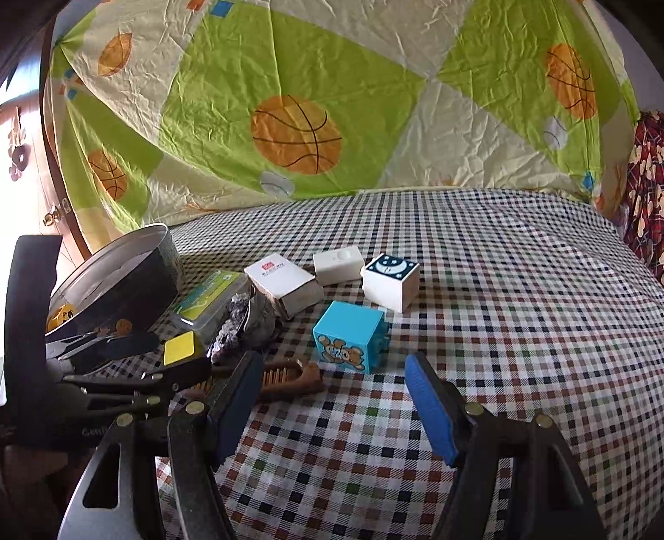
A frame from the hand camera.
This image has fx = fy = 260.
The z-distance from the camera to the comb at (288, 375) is 15.5 centimeters.
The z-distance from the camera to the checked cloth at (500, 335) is 16.3 centimeters.
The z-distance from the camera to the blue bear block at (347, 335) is 15.4 centimeters.
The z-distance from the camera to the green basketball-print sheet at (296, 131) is 39.9 centimeters.
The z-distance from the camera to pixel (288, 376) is 15.5 centimeters.
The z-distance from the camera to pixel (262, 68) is 32.8 centimeters.
